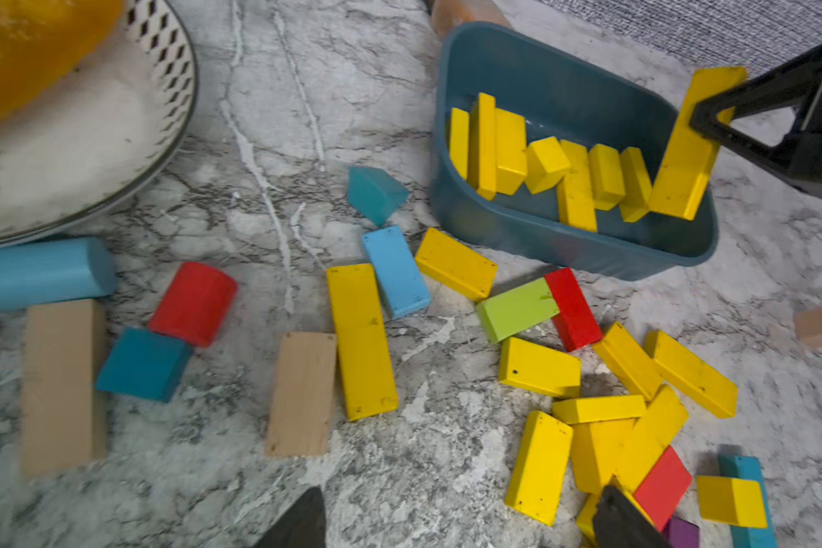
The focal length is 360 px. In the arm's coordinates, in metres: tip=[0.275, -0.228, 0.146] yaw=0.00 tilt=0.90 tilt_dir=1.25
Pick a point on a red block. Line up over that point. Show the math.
Red block: pixel (196, 302)
Going straight down, the gripper lands at: (372, 472)
Gap right in the picture ≈ -0.100 m
Gap up in the picture ≈ 0.078 m
Picture right, in the arm's axes = (cos(yaw), sin(yaw)) = (cos(0.00), sin(0.00)) = (1.000, 0.000)
Picture up, in the arm's axes = (-sin(yaw), cos(yaw)) = (0.000, 1.000)
Move = gap right * picture right + gap up * picture up = -0.100 * (1.000, 0.000) + 0.078 * (0.000, 1.000) = (-0.100, 0.078) m
New position = tip + move = (0.275, -0.228) + (-0.100, 0.078) = (0.175, -0.150) m
Distance to move = sqrt((-0.100)^2 + 0.078^2) = 0.127 m
Lined up before moving (within 0.02 m)? 0.127 >= 0.02, so no
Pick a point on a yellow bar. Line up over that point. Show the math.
Yellow bar: pixel (366, 366)
Going straight down, the gripper lands at: (372, 472)
Gap right in the picture ≈ -0.010 m
Gap up in the picture ≈ 0.055 m
Picture right, in the arm's axes = (cos(yaw), sin(yaw)) = (cos(0.00), sin(0.00)) = (1.000, 0.000)
Picture up, in the arm's axes = (-sin(yaw), cos(yaw)) = (0.000, 1.000)
Move = gap right * picture right + gap up * picture up = -0.010 * (1.000, 0.000) + 0.055 * (0.000, 1.000) = (-0.010, 0.055) m
New position = tip + move = (0.275, -0.228) + (-0.010, 0.055) = (0.265, -0.173) m
Distance to move = sqrt((-0.010)^2 + 0.055^2) = 0.056 m
Lined up before moving (within 0.02 m)? 0.056 >= 0.02, so no
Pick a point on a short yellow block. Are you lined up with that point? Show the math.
Short yellow block: pixel (536, 484)
Going straight down, the gripper lands at: (372, 472)
Gap right in the picture ≈ 0.100 m
Gap up in the picture ≈ -0.008 m
Picture right, in the arm's axes = (cos(yaw), sin(yaw)) = (cos(0.00), sin(0.00)) = (1.000, 0.000)
Picture up, in the arm's axes = (-sin(yaw), cos(yaw)) = (0.000, 1.000)
Move = gap right * picture right + gap up * picture up = 0.100 * (1.000, 0.000) + (-0.008) * (0.000, 1.000) = (0.100, -0.008) m
New position = tip + move = (0.275, -0.228) + (0.100, -0.008) = (0.375, -0.236) m
Distance to move = sqrt(0.100^2 + (-0.008)^2) = 0.100 m
Lined up (within 0.02 m)? 0.100 >= 0.02, so no
